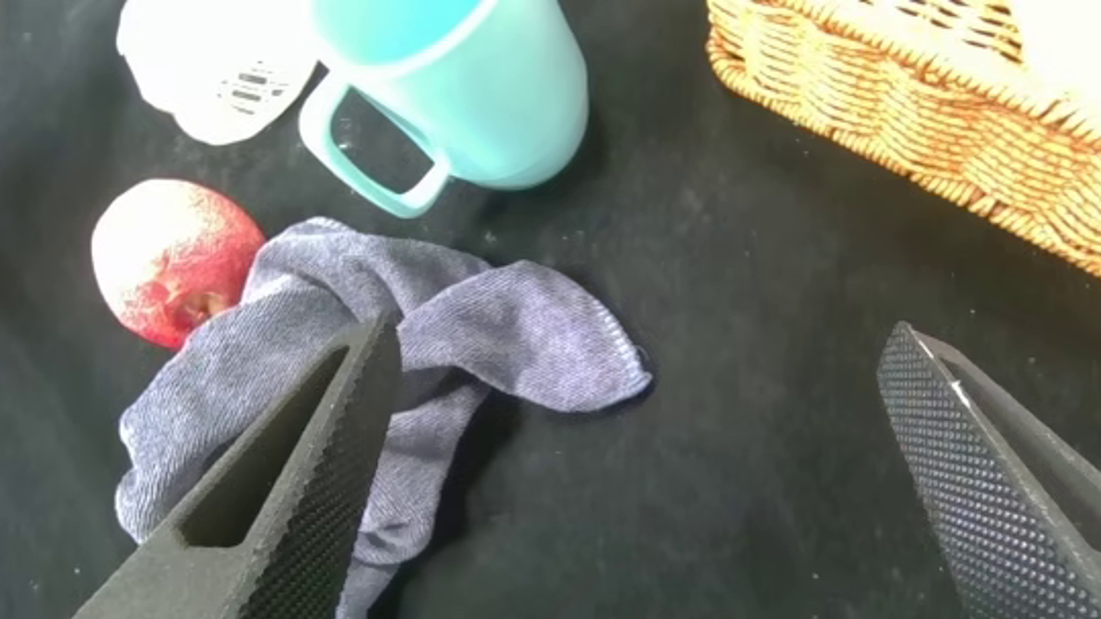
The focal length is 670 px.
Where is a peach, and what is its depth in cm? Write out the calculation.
Pixel: (176, 262)
Edges: (108, 304), (235, 205)
Span in pixels = √((235 − 108)² + (304 − 205)²) = 161 px
Actual span ≈ 6.6 cm
Depth = focal length × actual span ÷ span in pixels = 670 × 6.6 ÷ 161 = 27.5 cm
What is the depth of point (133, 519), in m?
0.22
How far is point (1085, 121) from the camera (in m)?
0.16
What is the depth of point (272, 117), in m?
0.34
